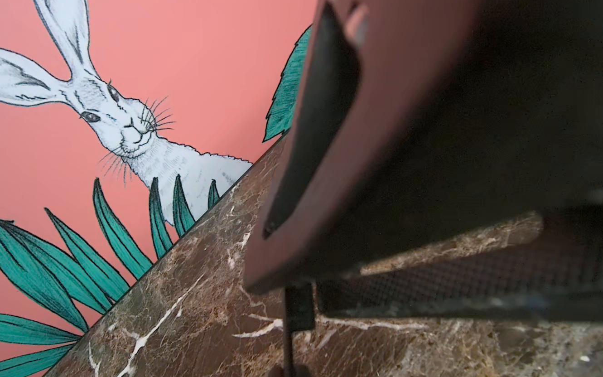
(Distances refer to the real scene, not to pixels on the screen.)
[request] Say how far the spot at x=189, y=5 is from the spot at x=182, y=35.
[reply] Roughly 3.0 cm in a straight line.
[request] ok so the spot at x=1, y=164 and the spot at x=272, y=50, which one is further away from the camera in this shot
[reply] The spot at x=272, y=50 sits farther back.
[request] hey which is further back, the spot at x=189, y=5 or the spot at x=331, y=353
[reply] The more distant is the spot at x=189, y=5.
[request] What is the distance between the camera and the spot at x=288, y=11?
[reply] About 40.3 cm.
